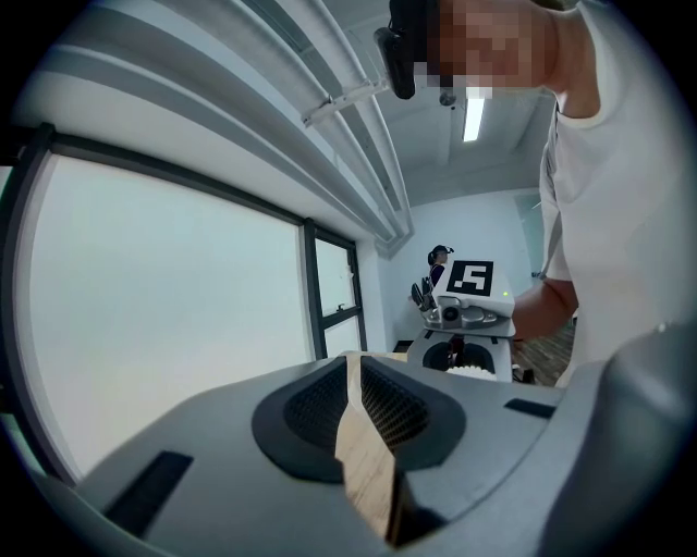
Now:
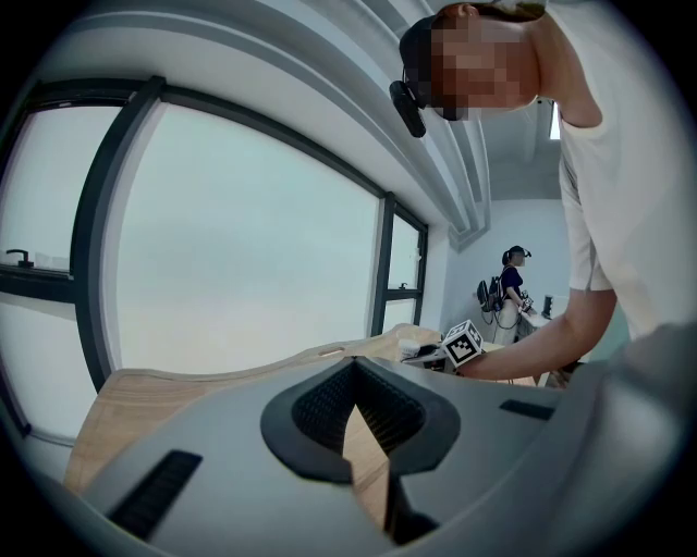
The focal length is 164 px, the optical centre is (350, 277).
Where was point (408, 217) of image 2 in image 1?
[332, 238]
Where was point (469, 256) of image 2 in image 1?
[399, 261]
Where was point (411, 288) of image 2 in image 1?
[349, 307]
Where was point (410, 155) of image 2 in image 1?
[323, 180]
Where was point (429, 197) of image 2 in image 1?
[349, 217]
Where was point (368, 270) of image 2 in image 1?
[298, 303]
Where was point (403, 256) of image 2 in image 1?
[334, 277]
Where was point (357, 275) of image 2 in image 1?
[287, 312]
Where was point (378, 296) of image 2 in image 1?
[314, 327]
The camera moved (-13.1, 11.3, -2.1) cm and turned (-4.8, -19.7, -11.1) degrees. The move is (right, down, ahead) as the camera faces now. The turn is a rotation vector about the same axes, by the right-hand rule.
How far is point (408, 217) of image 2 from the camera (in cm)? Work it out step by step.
Match in image 1: (332, 238)
Lens distortion: small
With the camera's turn undone = (332, 238) rotated by (4.8, 19.7, 11.1) degrees = (399, 224)
Shift in x = 399 - 408 = -9 px, too small to triangulate
Estimated depth ≈ 159.3 cm
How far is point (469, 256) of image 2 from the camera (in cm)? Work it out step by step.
Match in image 1: (399, 261)
Lens distortion: too large to triangulate
Estimated depth ≈ 240.5 cm
